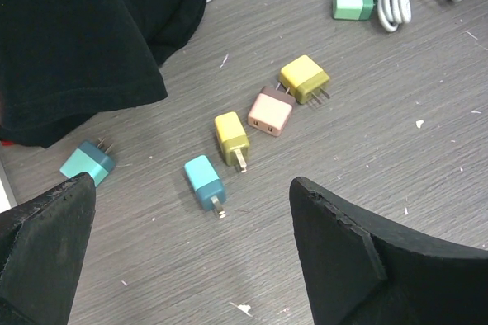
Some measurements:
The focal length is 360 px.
After spinning the image a full circle, would the teal USB plug at (88, 161) lie right or left of centre?

left

Imagine looking back at the camera from the far side of the scene. Would the teal USB plug at (88, 161) be on your left or right compared to the yellow plug at (232, 138)?

right

